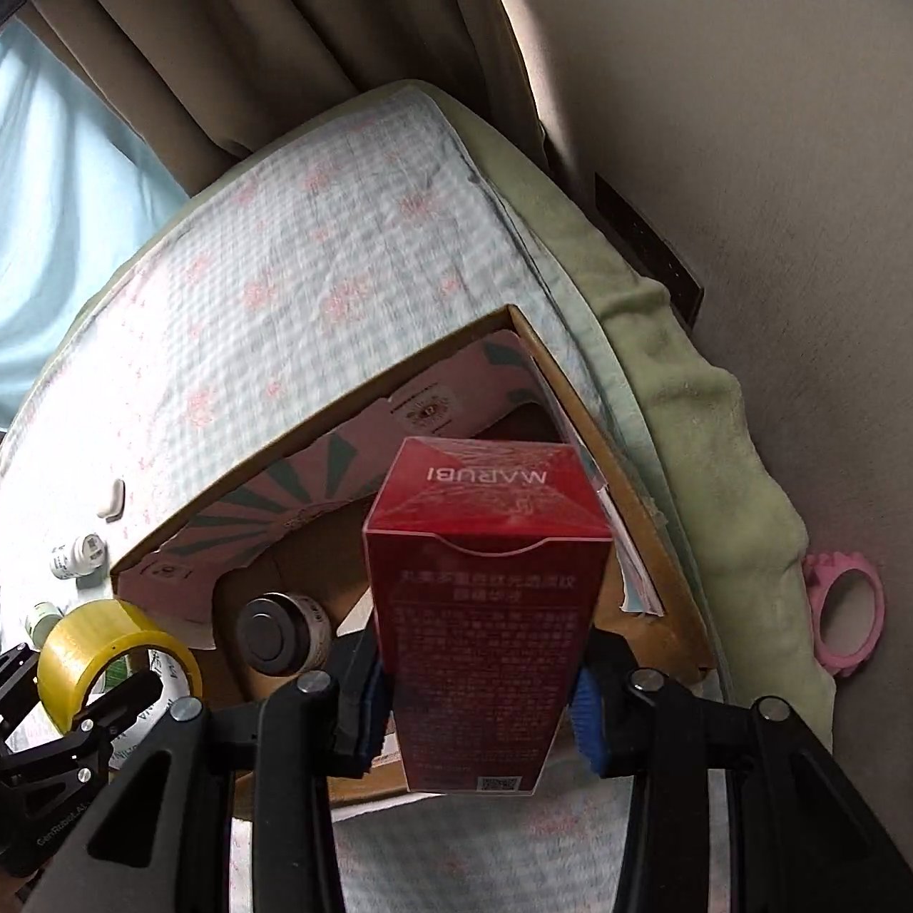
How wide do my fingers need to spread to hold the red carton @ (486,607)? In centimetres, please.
Approximately 3.9 cm.
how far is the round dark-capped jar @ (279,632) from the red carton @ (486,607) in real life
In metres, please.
I'd say 0.213 m.
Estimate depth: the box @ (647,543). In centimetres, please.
About 15.1 cm from the camera.
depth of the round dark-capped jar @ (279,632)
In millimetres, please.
About 237 mm from the camera.
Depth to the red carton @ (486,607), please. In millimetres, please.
It's about 74 mm away.
